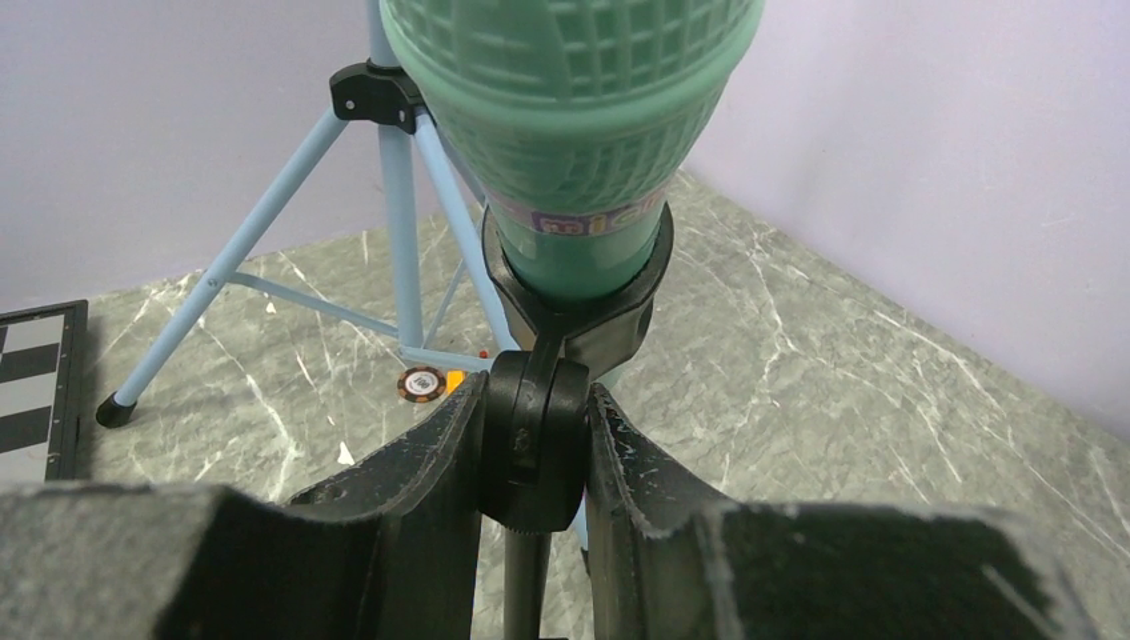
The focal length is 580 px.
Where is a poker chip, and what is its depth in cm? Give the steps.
Pixel: (421, 386)
Endpoints: (397, 384), (445, 384)
Size in pixels = 445 − 397 = 48 px
Actual size ≈ 4.2 cm
Distance from the camera = focal length × actual size ÷ size in pixels = 580 × 4.2 ÷ 48 = 50.8 cm
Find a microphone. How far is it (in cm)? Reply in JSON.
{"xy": [570, 86], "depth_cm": 6.1}
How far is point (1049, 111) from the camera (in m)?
0.532
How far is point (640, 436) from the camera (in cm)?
10.3
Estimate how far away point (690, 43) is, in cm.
6.2
